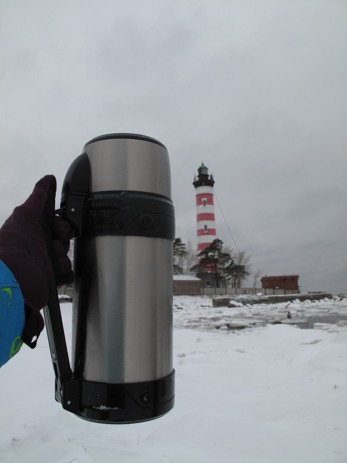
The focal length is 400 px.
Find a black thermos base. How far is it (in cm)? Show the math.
Pixel: (119, 399)
Edge pixels: (62, 401), (174, 398)
Apparent span = √((174 - 62)² + (401 - 398)²) = 112 px
Real span ≈ 11.6 cm
Distance = focal length × real span / apparent span = 400 × 11.6 / 112 = 41.4 cm
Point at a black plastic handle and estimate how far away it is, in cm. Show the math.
Pixel: (57, 343)
Edge pixels: (54, 285), (61, 402)
Apparent span = √((61 - 54)² + (402 - 285)²) = 117 px
Real span ≈ 12.4 cm
Distance = focal length × real span / apparent span = 400 × 12.4 / 117 = 42.4 cm
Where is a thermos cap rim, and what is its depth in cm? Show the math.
Pixel: (125, 136)
Edge pixels: (88, 141), (165, 146)
Apparent span = √((165 - 88)² + (146 - 141)²) = 77 px
Real span ≈ 9.1 cm
Distance = focal length × real span / apparent span = 400 × 9.1 / 77 = 47.3 cm
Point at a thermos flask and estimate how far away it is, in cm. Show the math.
Pixel: (118, 284)
Edge pixels: (114, 423), (123, 133)
Apparent span = √((123 - 114)² + (423 - 133)²) = 290 px
Real span ≈ 31.6 cm
Distance = focal length × real span / apparent span = 400 × 31.6 / 290 = 43.6 cm
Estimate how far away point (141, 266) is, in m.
0.43
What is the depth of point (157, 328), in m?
0.44
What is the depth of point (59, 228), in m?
0.42
